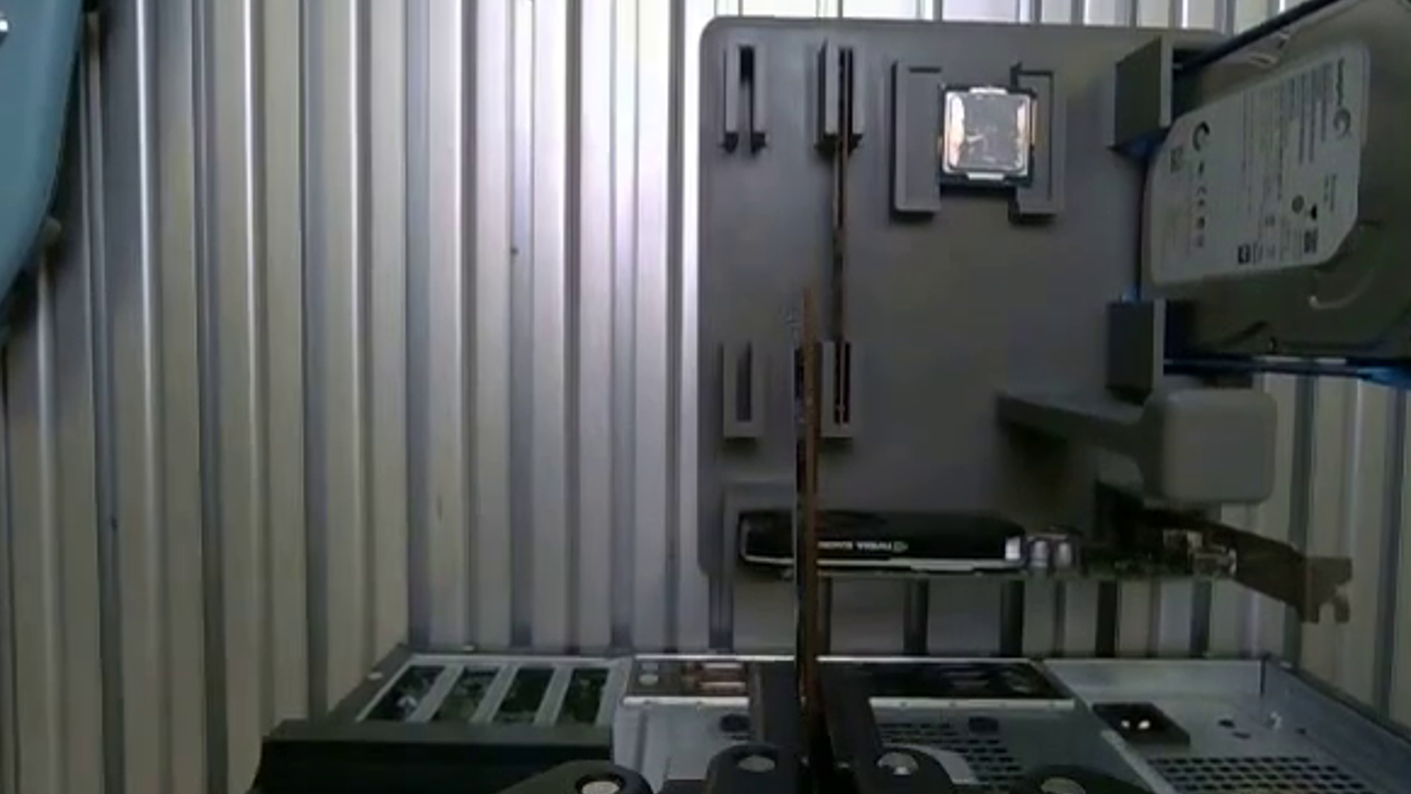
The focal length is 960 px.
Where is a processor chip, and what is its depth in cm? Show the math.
Position in the image: (984, 132)
Edges: (986, 180), (990, 87)
Apparent size = sqrt((990 - 986)^2 + (180 - 87)^2) = 93 px
Real size ≈ 3.4 cm
Depth = focal length * real size / apparent size = 960 * 3.4 / 93 = 35.1 cm
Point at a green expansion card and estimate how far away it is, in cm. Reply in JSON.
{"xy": [1006, 547], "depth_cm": 30.6}
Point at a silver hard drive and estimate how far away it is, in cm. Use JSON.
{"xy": [1305, 168], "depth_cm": 27.2}
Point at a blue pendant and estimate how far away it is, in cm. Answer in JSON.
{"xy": [10, 69], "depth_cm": 31.9}
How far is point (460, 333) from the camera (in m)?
0.368
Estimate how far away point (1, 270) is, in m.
0.326
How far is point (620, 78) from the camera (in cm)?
36.6
